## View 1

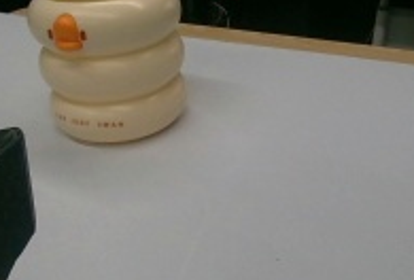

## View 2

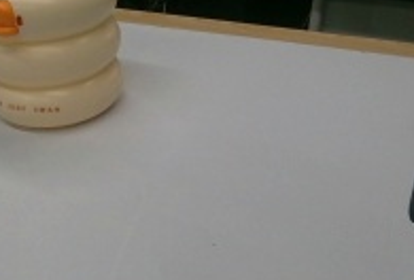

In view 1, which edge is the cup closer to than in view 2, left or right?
Right.

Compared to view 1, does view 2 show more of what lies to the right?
Yes.

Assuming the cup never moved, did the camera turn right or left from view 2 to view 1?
Left.

